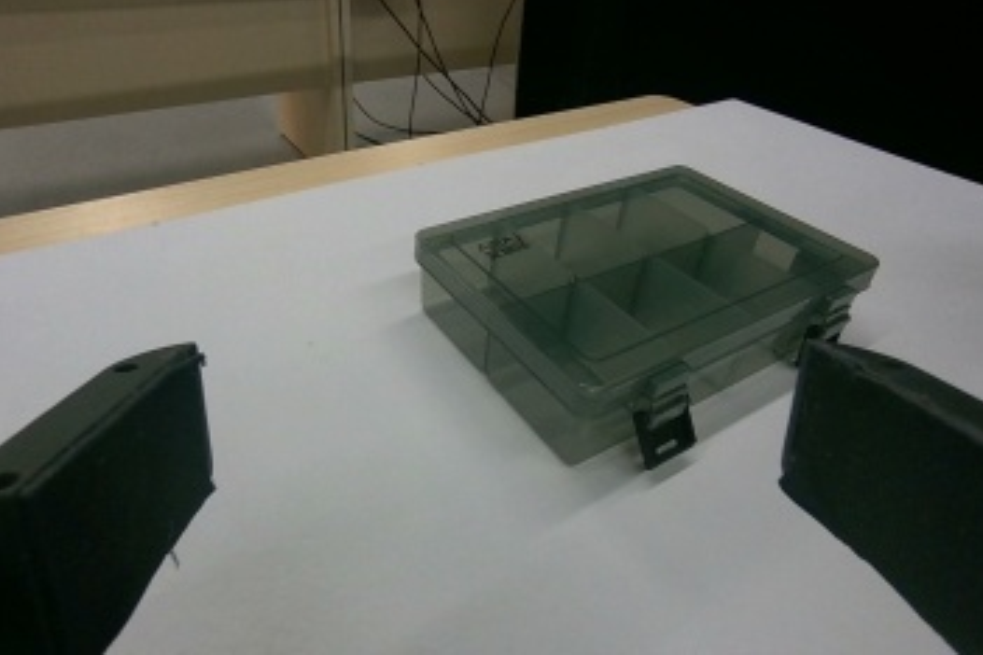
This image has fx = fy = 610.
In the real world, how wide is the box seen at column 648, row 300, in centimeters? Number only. 20.5
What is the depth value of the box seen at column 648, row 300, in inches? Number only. 12.1
